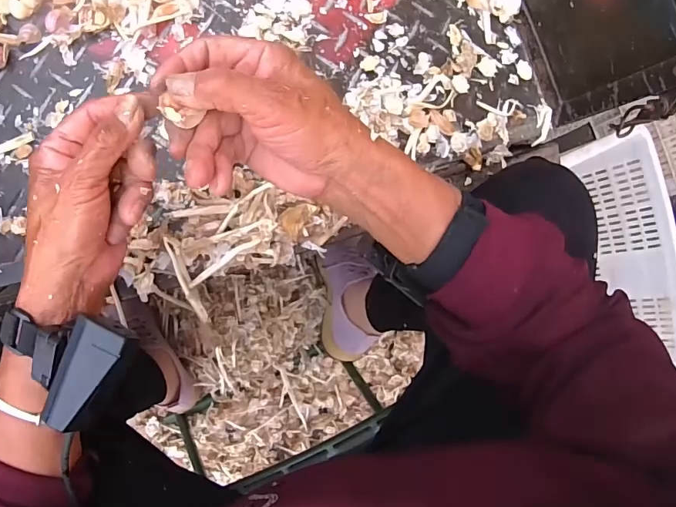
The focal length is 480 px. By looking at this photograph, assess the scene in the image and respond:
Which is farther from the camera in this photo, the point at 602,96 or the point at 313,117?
the point at 602,96

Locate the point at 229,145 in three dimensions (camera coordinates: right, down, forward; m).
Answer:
(-0.063, -0.063, 0.268)

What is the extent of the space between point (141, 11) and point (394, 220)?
0.29 m

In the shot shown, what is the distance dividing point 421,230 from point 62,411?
9.10 inches

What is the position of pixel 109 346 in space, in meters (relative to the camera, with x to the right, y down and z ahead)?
(-0.116, 0.052, 0.224)

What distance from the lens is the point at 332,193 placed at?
28.9 cm

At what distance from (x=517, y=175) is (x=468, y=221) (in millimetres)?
125

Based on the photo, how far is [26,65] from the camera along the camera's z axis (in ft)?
1.12

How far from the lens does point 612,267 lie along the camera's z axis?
2.672 ft

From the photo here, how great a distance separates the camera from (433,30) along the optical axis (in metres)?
0.46

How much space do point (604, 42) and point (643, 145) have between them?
0.38 metres

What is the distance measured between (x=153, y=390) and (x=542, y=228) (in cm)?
51.6

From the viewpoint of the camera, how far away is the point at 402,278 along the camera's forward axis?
1.101 feet

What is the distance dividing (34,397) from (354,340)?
20.13 inches

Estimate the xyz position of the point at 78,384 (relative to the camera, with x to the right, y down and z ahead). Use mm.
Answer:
(-132, 75, 218)

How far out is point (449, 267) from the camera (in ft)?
0.98

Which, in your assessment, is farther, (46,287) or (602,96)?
(602,96)

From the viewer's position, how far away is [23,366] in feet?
0.75

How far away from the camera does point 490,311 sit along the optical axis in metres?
0.30

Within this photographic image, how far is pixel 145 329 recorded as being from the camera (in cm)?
66.6
